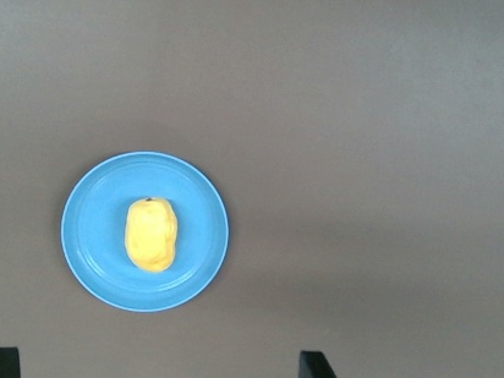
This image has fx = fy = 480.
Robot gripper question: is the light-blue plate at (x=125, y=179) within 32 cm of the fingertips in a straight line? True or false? false
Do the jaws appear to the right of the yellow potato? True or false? true
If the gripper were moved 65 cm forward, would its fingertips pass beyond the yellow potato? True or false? true
